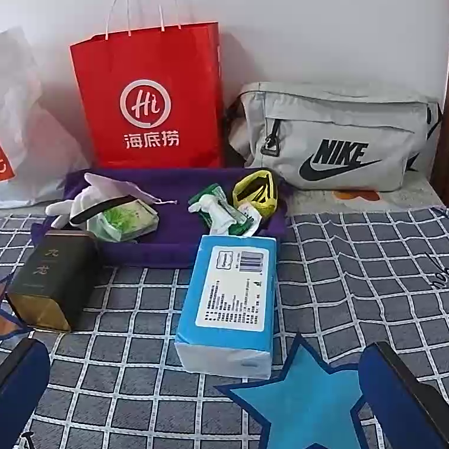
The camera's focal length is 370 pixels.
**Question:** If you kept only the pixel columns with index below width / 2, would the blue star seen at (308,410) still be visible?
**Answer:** No.

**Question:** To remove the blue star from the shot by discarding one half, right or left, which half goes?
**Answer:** Right.

